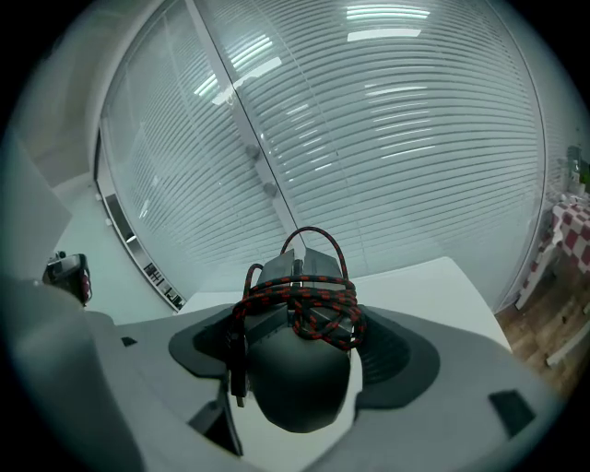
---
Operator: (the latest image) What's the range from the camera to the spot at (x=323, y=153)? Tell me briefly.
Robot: It's roughly 32.9 cm from the lens.
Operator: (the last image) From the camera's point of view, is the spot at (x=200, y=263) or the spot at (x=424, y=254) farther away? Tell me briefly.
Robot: That would be the spot at (x=200, y=263).
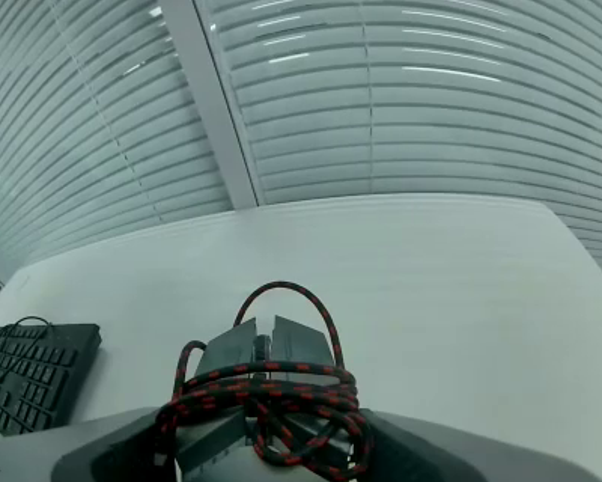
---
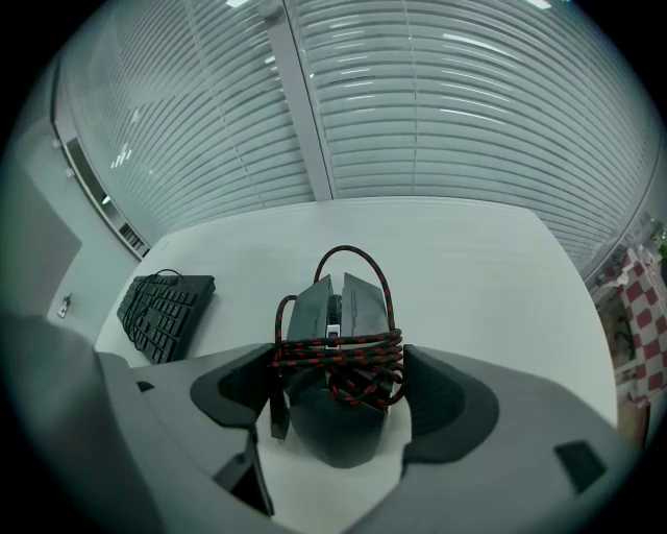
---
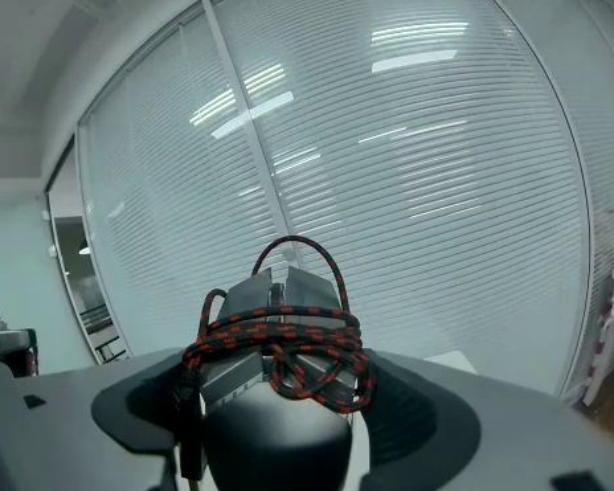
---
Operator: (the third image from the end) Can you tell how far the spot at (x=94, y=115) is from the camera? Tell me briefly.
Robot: That's 24.6 cm.
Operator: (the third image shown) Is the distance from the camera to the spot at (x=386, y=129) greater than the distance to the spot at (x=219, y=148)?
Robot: nope
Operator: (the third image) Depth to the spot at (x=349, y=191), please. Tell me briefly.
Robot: Roughly 32.0 cm from the viewpoint.
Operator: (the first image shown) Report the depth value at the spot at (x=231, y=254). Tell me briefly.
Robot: Approximately 54.8 cm.
